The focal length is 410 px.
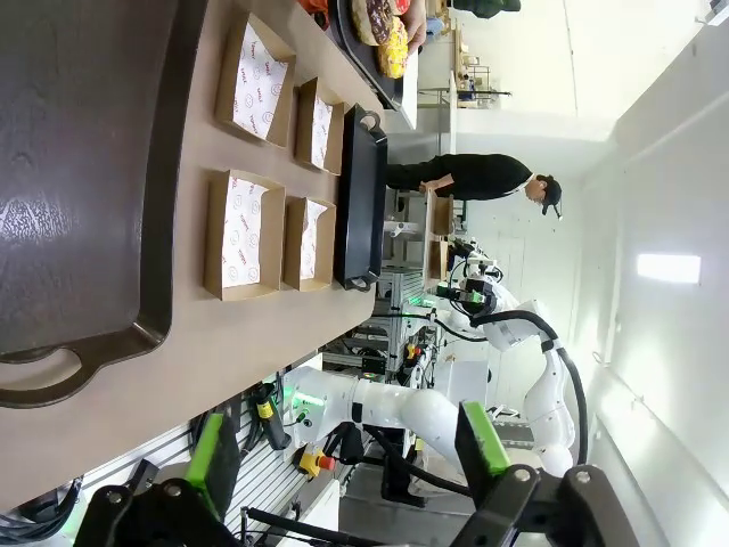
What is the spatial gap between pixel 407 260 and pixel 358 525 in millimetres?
2583

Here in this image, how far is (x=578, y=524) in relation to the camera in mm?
76

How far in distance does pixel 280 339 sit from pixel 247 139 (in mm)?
307

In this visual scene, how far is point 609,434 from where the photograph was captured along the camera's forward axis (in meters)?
3.10

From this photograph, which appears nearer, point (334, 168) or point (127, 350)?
point (127, 350)

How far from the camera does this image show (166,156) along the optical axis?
1.107 feet

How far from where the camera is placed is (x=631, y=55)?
333.4cm

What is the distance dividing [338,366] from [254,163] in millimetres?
2055

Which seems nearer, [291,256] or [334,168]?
[291,256]

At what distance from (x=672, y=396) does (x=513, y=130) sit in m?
2.90

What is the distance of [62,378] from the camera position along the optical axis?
257 millimetres

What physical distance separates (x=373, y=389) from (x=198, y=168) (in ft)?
2.38

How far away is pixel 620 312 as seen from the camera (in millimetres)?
3283

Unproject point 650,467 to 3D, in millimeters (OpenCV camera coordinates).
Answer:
(2077, 1314, 2185)

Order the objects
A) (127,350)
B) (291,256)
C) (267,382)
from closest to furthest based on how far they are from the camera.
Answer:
(127,350), (291,256), (267,382)

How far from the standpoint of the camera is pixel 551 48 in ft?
12.33

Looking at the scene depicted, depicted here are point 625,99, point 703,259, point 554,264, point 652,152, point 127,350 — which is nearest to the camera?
point 127,350

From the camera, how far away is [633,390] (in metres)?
2.77

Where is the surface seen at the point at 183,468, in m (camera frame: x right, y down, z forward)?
(-0.049, 0.053, 0.101)

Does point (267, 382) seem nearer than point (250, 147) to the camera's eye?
No

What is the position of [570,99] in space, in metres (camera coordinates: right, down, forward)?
(2.245, -1.920, 3.672)

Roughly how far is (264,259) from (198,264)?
0.12m

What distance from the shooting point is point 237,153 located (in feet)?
1.60
